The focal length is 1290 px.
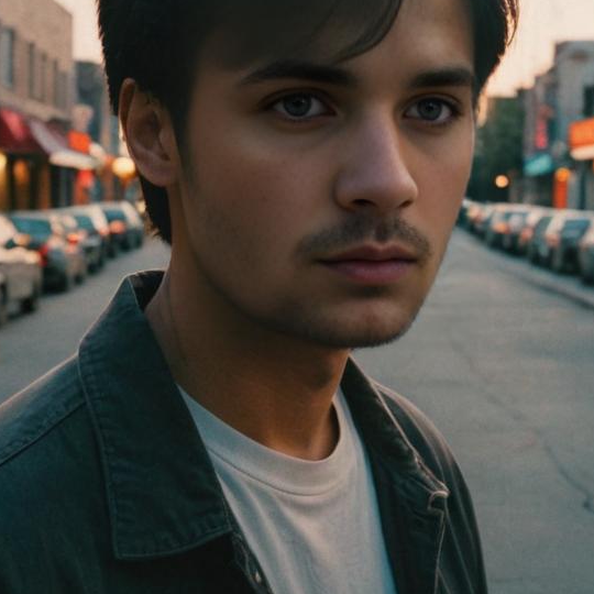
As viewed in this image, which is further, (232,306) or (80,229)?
(80,229)

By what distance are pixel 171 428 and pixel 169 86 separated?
1.47 feet

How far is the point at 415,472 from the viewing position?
1.89m

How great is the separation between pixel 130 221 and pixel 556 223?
15.3 m

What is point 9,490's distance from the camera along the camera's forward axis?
1.39 metres

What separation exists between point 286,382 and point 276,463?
11cm

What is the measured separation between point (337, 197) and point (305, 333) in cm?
18

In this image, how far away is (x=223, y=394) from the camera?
66.8 inches

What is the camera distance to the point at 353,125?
1574 mm

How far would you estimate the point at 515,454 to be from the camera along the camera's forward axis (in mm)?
9656

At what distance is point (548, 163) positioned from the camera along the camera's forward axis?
64.0m

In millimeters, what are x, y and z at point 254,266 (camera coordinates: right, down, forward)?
(-52, -38, 1600)

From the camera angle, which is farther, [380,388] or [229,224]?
[380,388]

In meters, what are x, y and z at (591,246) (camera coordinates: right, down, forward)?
(6.75, -1.15, 29.46)

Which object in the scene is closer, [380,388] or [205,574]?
[205,574]

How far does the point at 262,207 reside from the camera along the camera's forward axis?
5.17ft

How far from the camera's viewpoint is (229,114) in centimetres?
159

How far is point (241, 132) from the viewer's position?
1579 millimetres

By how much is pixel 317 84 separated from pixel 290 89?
1.3 inches

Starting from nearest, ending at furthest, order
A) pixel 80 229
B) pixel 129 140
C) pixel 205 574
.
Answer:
pixel 205 574 < pixel 129 140 < pixel 80 229

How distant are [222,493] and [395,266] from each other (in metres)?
0.35

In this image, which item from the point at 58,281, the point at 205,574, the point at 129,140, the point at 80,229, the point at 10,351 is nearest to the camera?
the point at 205,574

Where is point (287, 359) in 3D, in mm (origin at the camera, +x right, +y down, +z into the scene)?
(-12, 81, 1696)
